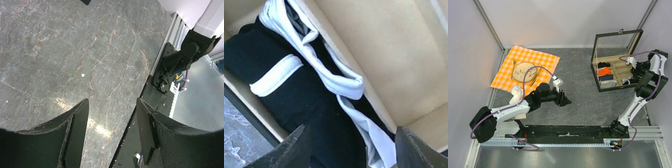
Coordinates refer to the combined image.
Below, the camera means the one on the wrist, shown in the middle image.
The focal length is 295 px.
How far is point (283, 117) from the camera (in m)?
0.171
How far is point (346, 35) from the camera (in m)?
0.202
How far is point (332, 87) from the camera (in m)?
0.166
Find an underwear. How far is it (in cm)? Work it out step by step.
Position in the image: (306, 102)
Edges: (278, 124), (345, 65)
Span in pixels = √((345 − 278)² + (124 − 65)²) = 89 px
Real span ≈ 5.4 cm
Distance = focal length × real span ÷ span in pixels = 295 × 5.4 ÷ 89 = 17.9 cm
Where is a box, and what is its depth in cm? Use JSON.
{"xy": [366, 13], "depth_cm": 19.7}
